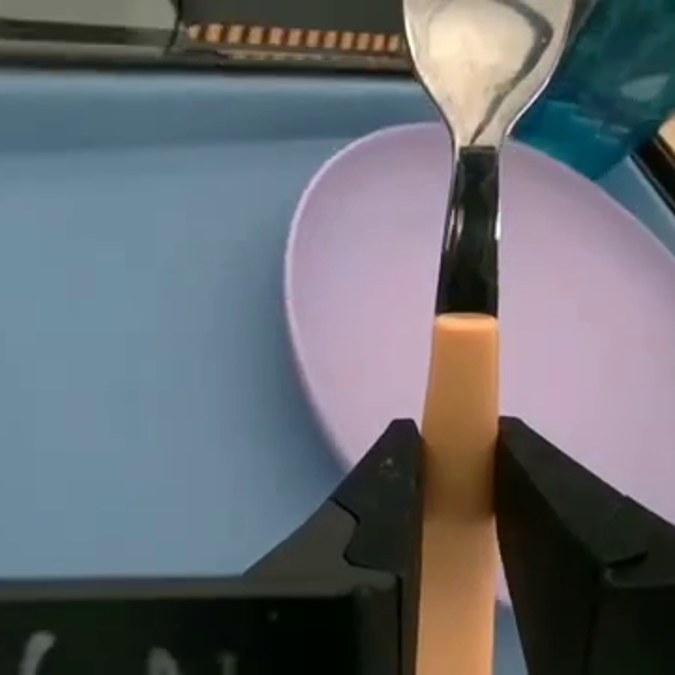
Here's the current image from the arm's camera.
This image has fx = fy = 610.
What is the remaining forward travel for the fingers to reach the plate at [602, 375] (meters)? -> 0.190m ahead.
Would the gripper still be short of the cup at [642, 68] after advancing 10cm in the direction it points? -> yes
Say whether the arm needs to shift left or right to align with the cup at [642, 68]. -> Should be right.
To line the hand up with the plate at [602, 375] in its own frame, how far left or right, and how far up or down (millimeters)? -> To center the plate at [602, 375] on the tool axis, the gripper moves 92mm to the right and 66mm down.
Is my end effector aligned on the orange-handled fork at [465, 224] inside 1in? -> no
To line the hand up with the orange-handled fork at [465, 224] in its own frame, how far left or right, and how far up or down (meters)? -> It's 0.001m to the right and 0.039m up in the gripper's frame.
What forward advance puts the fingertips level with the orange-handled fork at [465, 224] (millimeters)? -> About 6mm, forward only.
